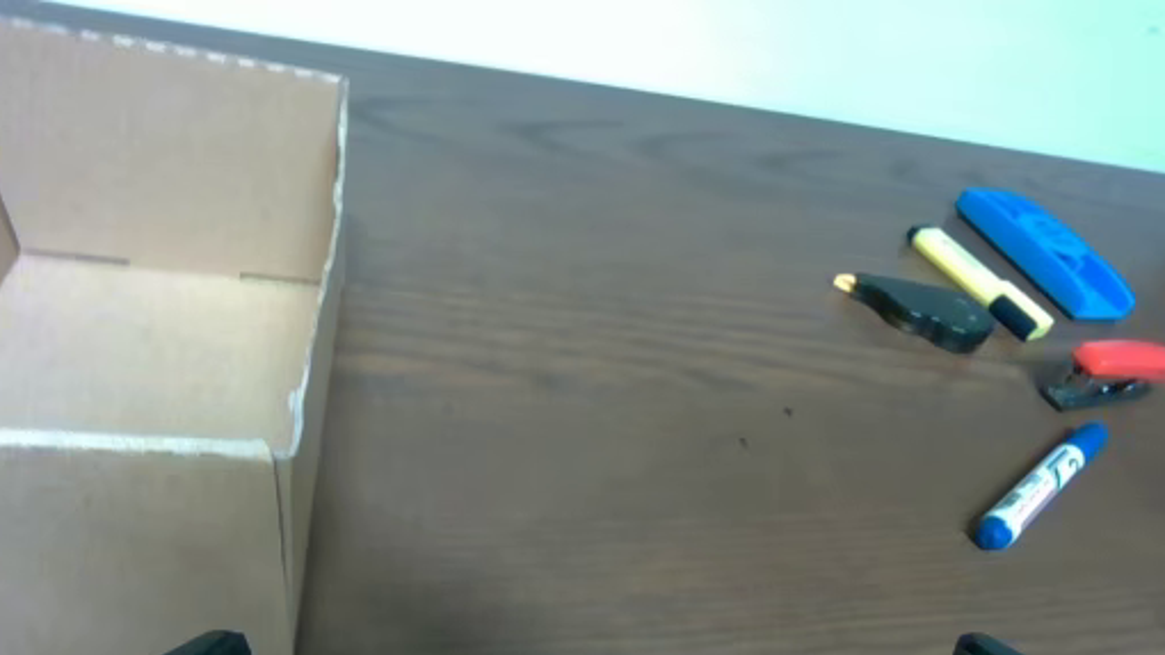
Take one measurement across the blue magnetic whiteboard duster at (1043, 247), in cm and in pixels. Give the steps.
Physical size ≈ 14.3 cm
Opposite edges: (981, 189), (1119, 319)
Size in pixels = √((1119 − 981)² + (319 − 189)²) = 190 px
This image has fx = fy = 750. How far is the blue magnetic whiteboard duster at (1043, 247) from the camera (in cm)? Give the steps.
Distance from the camera = focal length × physical size / size in pixels = 750 × 14.3 / 190 = 56.4 cm
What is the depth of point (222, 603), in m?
0.19
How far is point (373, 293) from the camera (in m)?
0.35
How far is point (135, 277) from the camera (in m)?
0.32
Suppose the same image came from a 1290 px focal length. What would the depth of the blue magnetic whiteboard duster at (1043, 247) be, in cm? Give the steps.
Distance from the camera = focal length × physical size / size in pixels = 1290 × 14.3 / 190 = 97.1 cm
